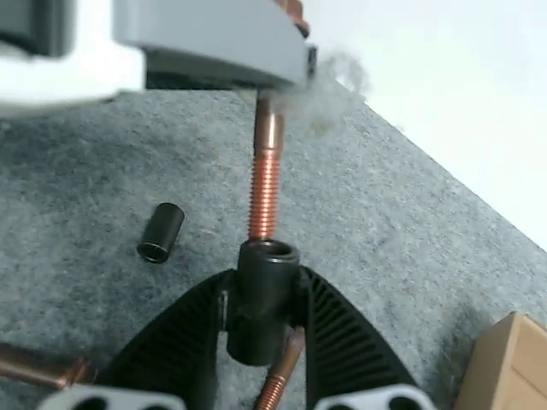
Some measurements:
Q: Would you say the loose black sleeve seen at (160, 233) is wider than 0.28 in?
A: yes
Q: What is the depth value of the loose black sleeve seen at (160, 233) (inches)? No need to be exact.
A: 8 in
